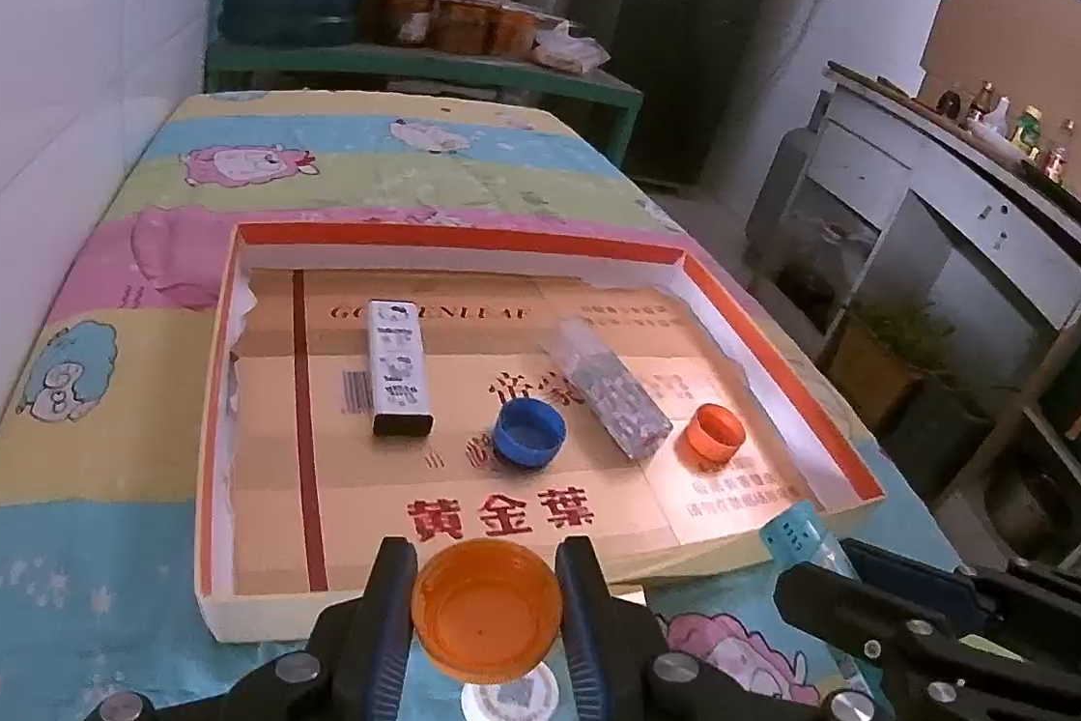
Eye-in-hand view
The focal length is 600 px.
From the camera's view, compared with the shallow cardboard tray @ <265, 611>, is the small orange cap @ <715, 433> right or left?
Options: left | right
right
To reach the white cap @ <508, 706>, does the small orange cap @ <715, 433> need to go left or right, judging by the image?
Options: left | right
left
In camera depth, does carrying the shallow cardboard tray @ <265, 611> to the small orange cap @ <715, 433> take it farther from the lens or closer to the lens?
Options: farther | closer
farther
